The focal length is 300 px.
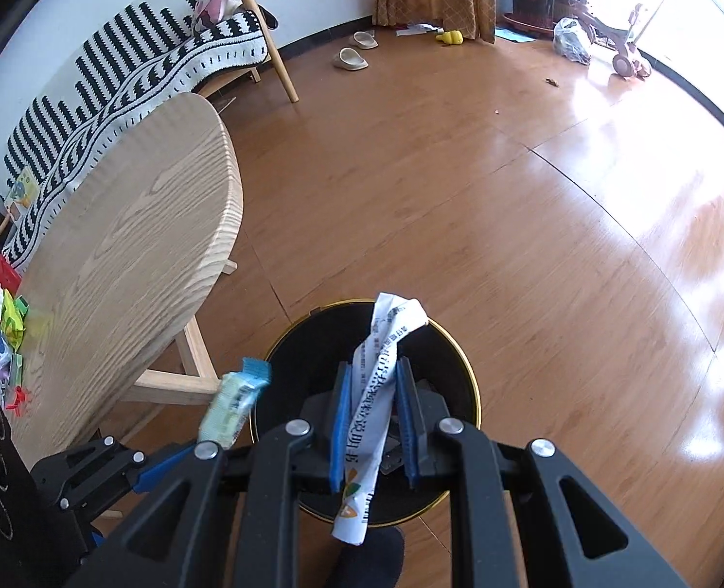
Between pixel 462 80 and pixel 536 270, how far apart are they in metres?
0.895

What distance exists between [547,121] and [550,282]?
64.6 cm

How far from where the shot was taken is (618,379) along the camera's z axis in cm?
42.2

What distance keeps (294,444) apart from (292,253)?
2.210 ft

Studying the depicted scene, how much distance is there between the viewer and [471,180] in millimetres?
691

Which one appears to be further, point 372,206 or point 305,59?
point 305,59

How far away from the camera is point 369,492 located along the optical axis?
0.326 feet

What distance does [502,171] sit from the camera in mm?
686

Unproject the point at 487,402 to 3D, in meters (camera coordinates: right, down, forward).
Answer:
(0.226, 0.196, 0.481)

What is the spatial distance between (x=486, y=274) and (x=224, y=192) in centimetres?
53.7

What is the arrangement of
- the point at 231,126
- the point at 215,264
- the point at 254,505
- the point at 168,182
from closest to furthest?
the point at 254,505 < the point at 215,264 < the point at 168,182 < the point at 231,126

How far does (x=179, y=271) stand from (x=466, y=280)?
0.539 m

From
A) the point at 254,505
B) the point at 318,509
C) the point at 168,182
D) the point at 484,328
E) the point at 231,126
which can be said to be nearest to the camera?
the point at 254,505

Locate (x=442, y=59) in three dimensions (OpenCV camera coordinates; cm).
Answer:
(36.4, -110.7, 104.1)

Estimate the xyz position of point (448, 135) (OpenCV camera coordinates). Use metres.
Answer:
(0.257, -0.481, 0.783)

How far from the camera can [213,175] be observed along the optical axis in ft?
0.623

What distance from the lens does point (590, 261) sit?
53.4cm

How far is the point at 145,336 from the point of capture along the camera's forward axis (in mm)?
144

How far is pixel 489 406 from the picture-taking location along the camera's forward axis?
47.7 centimetres

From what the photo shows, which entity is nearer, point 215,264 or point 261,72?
point 215,264

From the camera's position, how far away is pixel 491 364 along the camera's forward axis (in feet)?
1.665

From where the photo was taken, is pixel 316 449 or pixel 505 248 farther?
pixel 505 248

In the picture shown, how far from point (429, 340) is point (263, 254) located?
0.540 metres
